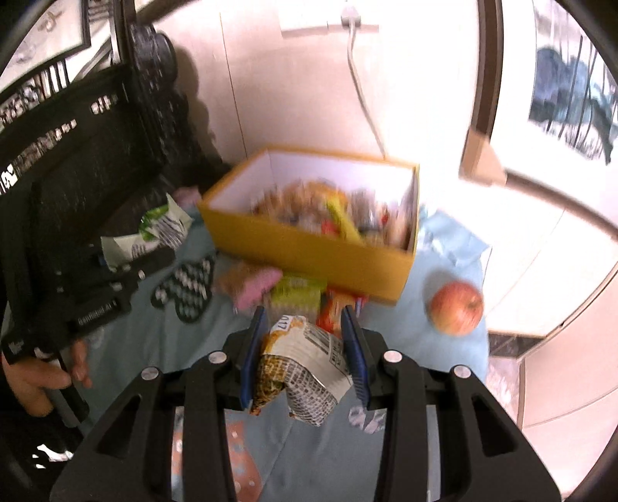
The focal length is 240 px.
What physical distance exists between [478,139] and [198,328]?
553 mm

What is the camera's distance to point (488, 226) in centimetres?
43.5

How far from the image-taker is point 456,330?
0.251 m

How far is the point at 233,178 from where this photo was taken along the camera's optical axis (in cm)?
41.3

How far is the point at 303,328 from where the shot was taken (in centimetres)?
10.4

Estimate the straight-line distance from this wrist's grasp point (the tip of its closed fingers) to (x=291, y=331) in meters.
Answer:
0.029

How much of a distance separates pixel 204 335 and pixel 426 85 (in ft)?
1.798

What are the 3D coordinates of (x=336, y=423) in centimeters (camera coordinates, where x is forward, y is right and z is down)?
(23.2, 3.6, 20.8)

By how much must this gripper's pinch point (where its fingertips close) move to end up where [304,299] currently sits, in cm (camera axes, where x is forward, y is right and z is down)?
(20.3, -0.5, 2.9)

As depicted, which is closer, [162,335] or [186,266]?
[162,335]

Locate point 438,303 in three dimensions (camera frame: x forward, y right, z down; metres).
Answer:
(0.272, 0.173, 0.066)

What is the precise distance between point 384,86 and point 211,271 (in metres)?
0.452

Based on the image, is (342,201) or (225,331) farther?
(342,201)

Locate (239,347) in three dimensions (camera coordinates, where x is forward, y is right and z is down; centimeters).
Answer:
(8.1, -2.5, 3.6)

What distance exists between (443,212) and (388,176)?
0.145 metres

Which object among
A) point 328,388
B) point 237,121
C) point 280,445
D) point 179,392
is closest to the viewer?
point 179,392

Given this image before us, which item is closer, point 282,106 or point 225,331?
point 225,331

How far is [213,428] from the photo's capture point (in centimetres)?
4.2

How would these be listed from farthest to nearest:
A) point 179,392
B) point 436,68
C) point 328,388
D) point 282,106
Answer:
point 282,106, point 436,68, point 328,388, point 179,392

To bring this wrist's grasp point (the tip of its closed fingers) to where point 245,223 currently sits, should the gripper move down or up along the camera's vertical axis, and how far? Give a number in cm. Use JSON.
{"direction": "up", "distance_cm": 7.7}

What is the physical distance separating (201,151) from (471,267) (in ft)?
2.001

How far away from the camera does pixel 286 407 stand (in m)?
0.253

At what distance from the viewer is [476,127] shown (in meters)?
0.278

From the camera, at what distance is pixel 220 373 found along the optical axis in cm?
6.6

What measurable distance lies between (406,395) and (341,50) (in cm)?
45.5

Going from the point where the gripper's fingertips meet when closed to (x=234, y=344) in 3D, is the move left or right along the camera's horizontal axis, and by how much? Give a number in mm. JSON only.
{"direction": "left", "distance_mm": 29}

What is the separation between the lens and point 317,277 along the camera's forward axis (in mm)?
348
